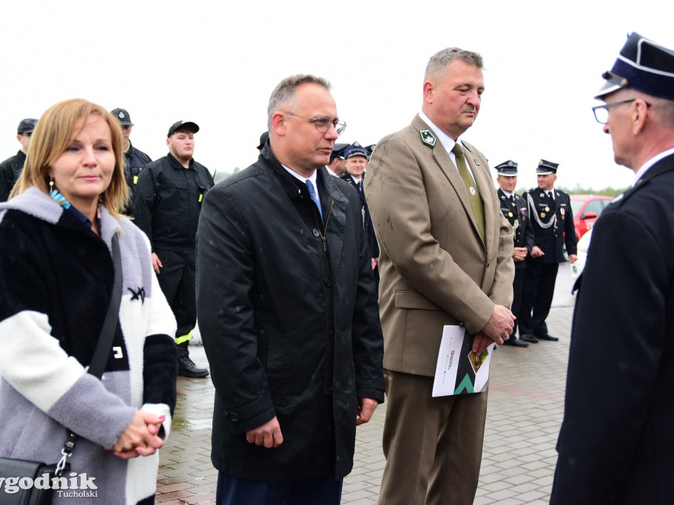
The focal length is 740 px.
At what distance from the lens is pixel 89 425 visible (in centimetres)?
224

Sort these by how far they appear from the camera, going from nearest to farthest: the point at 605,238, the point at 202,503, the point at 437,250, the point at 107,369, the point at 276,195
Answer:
the point at 605,238
the point at 107,369
the point at 276,195
the point at 437,250
the point at 202,503

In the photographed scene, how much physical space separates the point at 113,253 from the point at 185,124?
5012 mm

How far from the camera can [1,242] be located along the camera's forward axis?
2.23 metres

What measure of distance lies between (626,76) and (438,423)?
208cm

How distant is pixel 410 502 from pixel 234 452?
115 centimetres

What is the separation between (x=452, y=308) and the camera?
3.53 meters

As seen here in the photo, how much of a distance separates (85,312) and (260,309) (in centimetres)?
75

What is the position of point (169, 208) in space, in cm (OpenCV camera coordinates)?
(-161, -43, 719)

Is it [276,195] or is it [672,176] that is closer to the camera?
[672,176]

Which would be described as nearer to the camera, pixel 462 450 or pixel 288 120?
pixel 288 120

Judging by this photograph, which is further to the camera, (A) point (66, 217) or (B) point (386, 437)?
(B) point (386, 437)

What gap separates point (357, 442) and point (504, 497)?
4.41ft

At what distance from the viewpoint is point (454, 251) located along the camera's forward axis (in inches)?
145

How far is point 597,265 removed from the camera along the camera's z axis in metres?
2.03

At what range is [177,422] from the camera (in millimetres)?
5796

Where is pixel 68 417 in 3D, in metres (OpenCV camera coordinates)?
(-0.80, 0.49, 2.23)

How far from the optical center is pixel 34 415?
226 cm

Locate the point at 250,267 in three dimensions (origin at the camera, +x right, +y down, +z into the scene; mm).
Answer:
(-332, 57, 2853)

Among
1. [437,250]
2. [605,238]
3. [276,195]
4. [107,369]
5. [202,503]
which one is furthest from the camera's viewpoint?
[202,503]

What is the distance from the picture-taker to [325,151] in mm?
3059

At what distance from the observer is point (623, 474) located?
6.67 ft

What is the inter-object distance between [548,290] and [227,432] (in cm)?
833
